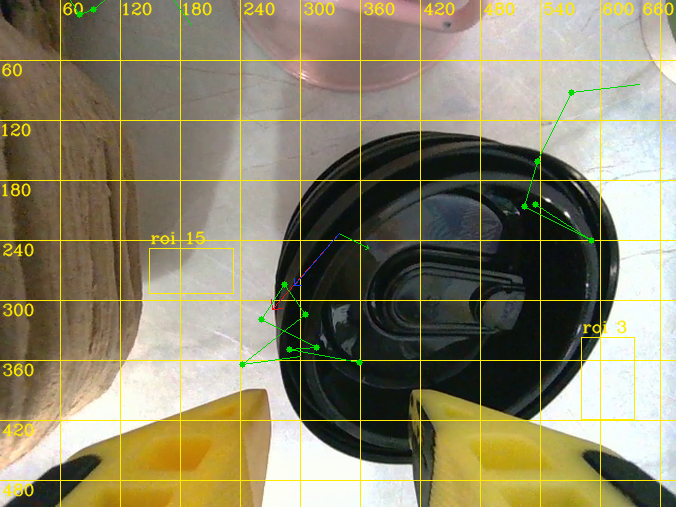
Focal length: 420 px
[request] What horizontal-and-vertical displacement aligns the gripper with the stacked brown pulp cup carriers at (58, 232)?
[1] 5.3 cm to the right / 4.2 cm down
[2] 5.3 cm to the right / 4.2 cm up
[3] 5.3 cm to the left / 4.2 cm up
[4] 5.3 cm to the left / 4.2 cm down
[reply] [3]
